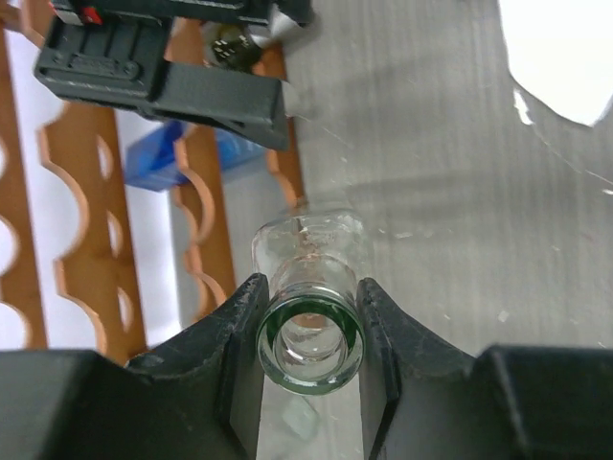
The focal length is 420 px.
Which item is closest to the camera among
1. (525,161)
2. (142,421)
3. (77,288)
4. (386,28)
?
(142,421)

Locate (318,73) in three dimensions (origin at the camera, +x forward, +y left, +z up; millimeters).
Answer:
(455, -14, 172)

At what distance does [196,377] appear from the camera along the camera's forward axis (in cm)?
6.1

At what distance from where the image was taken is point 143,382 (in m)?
0.044

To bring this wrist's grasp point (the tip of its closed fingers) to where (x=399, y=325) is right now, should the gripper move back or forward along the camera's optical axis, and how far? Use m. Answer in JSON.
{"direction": "back", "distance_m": 0.055}

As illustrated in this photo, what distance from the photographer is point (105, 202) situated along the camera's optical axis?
12.67 inches

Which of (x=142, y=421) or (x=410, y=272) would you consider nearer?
(x=142, y=421)

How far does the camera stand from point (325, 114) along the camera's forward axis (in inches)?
17.89

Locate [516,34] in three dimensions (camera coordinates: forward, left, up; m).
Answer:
(0.309, -0.160, 0.149)

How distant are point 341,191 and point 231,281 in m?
0.152

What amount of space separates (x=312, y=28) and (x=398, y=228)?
0.242 metres

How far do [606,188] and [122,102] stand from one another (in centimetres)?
31.2

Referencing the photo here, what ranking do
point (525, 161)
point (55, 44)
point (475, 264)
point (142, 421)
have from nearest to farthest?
point (142, 421), point (55, 44), point (525, 161), point (475, 264)

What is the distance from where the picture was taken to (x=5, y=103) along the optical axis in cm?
46.1

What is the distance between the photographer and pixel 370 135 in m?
0.417

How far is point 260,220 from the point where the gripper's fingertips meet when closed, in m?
0.396

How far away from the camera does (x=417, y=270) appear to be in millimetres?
393

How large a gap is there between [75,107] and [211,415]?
0.316 metres

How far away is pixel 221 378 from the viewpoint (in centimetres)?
7.6

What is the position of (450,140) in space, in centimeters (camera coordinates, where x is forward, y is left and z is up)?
(36.0, -12.7, 7.9)

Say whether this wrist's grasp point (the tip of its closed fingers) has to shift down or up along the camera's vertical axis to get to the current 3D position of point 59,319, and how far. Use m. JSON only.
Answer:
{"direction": "down", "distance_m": 0.109}

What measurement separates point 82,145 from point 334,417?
0.385m

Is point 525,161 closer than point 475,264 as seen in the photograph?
Yes

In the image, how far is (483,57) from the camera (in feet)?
1.100

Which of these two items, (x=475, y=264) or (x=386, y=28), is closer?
(x=475, y=264)

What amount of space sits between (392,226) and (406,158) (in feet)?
0.221

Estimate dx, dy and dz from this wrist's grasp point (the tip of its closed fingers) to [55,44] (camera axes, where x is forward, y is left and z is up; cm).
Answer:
(2.9, 10.8, 9.8)
